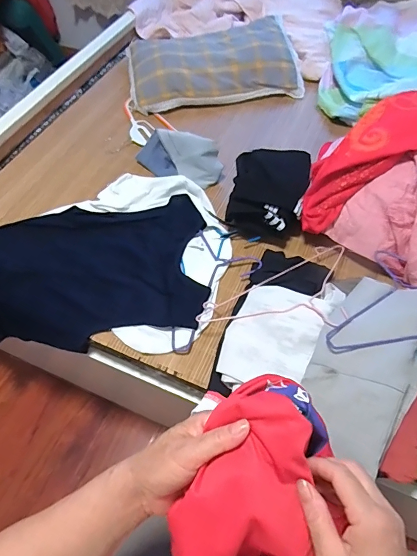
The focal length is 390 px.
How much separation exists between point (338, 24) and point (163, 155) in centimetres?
80.6

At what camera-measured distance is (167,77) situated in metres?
1.15

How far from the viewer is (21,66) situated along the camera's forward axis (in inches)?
75.23

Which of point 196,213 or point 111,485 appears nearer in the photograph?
point 111,485

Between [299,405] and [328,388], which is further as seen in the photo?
[328,388]

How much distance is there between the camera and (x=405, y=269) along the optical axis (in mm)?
797

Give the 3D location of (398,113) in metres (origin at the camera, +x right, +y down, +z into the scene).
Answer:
(0.411, -0.356, 0.839)

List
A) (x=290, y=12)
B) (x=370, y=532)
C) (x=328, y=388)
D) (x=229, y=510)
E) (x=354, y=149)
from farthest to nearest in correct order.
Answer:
(x=290, y=12), (x=354, y=149), (x=328, y=388), (x=229, y=510), (x=370, y=532)

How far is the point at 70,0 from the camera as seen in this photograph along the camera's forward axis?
70.46 inches

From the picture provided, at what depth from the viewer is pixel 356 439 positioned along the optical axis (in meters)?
0.57

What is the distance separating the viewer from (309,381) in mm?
628

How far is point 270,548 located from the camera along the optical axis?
12.60 inches

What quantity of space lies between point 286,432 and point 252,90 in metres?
1.12

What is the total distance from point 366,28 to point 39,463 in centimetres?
162.5

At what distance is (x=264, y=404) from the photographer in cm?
33.1

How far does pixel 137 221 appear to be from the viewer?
3.077 feet

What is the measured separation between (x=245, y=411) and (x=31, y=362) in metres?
0.99

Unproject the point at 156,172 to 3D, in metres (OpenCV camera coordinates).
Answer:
(-0.139, -0.283, 1.041)

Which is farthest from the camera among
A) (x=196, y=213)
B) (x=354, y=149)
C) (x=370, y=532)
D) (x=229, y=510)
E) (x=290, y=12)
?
(x=290, y=12)

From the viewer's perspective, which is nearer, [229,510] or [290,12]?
[229,510]

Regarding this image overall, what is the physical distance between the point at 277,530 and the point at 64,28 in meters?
2.30

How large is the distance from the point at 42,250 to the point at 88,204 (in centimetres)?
15.9

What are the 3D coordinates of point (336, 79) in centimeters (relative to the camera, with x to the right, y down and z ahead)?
(40.2, -62.2, 121.5)
